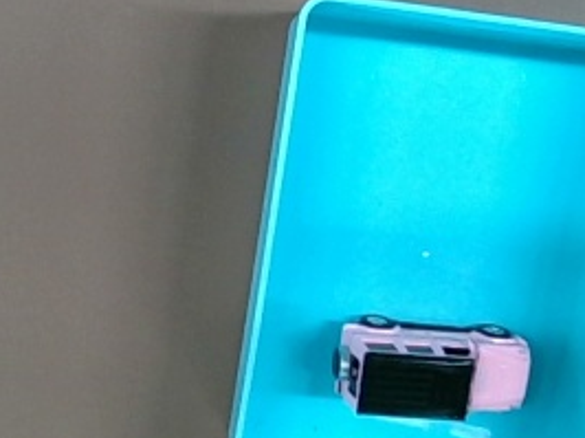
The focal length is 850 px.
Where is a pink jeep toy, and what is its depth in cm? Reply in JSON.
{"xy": [401, 368], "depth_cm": 50.8}
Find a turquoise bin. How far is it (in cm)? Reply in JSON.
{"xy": [513, 174], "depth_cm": 53.4}
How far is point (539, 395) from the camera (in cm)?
56.0
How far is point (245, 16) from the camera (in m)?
0.516
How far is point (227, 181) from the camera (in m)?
0.533
